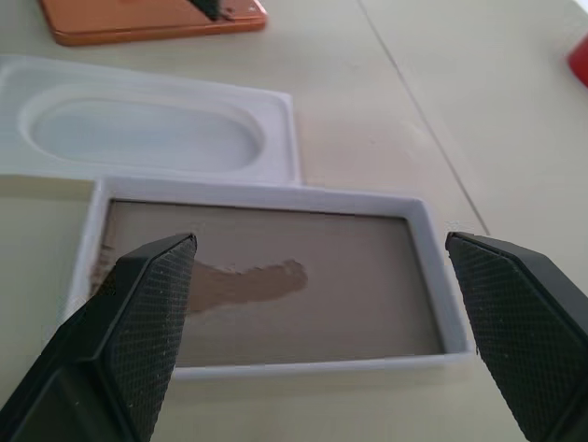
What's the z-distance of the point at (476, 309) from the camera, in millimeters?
87 mm
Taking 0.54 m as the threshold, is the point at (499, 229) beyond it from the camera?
no
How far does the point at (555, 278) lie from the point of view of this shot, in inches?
2.7 in
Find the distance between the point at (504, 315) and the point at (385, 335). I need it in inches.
4.8 in
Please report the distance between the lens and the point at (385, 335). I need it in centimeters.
19.2 cm
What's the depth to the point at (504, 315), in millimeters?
76 mm
